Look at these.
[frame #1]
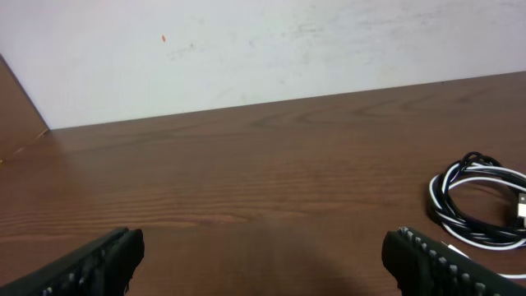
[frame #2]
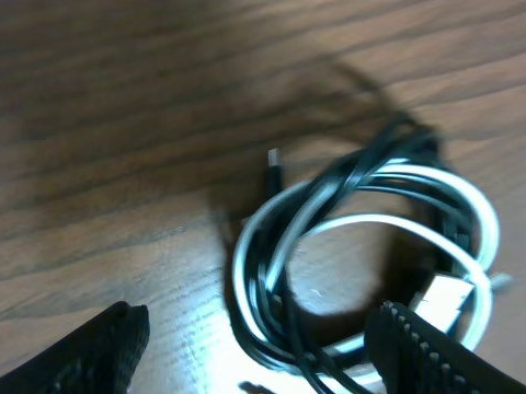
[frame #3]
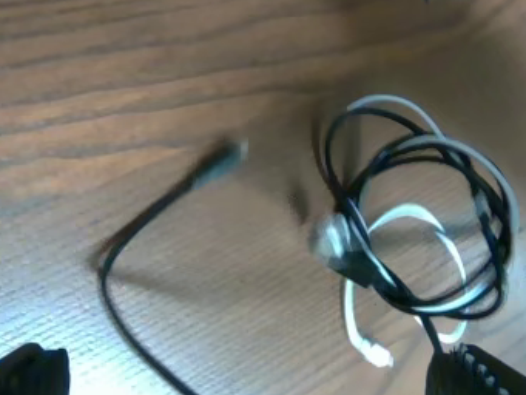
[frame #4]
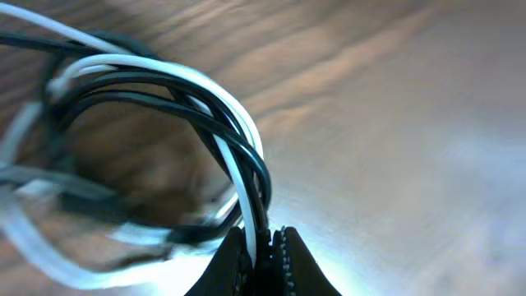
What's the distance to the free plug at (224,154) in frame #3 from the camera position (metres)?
The camera is 0.274 metres from the free plug at (224,154) in frame #3.
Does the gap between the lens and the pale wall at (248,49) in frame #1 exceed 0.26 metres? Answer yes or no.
yes
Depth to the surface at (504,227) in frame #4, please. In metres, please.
That's 0.244 metres.
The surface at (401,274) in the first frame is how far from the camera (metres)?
Close to 0.092 metres.
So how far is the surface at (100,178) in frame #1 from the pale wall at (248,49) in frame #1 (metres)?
About 0.365 metres apart.
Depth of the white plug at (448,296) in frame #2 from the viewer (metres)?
It's about 0.137 metres away.
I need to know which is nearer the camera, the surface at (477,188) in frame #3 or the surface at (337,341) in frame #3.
It's the surface at (337,341) in frame #3.
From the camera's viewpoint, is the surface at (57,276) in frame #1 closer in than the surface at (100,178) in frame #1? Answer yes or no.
yes
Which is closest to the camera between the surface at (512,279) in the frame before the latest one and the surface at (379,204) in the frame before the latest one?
The surface at (379,204) in the frame before the latest one.
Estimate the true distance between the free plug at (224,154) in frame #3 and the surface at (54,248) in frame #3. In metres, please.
They're about 0.099 metres apart.
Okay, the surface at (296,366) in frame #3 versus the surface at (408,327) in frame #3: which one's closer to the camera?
It's the surface at (296,366) in frame #3.
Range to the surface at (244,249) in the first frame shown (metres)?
0.288 metres or so.
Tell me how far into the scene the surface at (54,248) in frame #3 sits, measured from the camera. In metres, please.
0.230 metres, roughly.
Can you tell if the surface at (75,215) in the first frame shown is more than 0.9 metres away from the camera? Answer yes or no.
no
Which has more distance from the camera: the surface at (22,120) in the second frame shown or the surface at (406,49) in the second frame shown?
I think the surface at (406,49) in the second frame shown.
